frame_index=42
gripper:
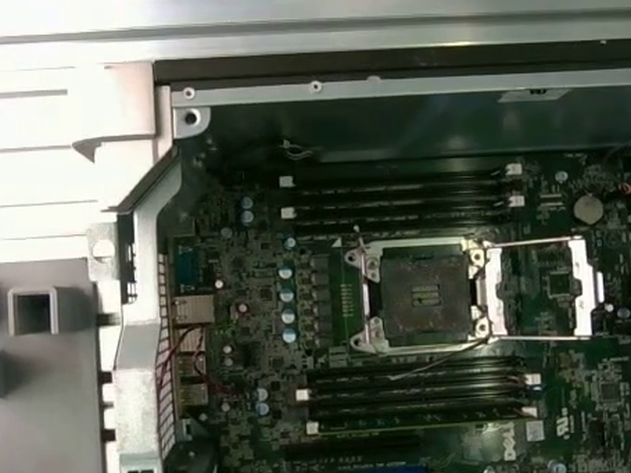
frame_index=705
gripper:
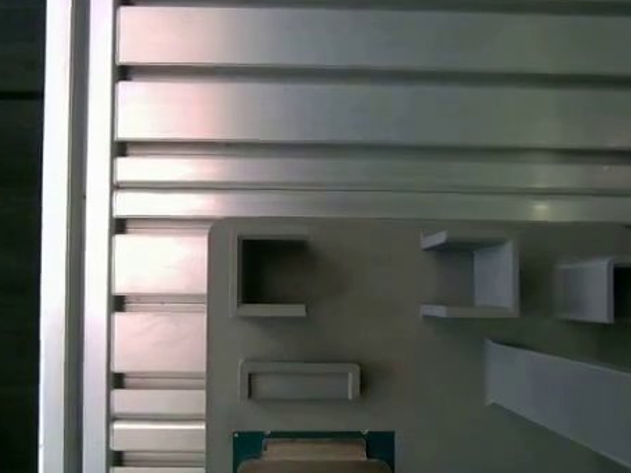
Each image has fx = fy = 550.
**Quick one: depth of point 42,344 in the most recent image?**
27.0 cm

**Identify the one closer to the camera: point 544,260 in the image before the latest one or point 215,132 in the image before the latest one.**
point 215,132 in the image before the latest one

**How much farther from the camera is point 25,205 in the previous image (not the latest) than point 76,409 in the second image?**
10.0 cm

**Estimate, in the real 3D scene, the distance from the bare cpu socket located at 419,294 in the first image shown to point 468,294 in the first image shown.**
3.2 cm

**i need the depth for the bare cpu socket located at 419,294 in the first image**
36.6 cm

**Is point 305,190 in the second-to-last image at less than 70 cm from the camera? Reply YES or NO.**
YES

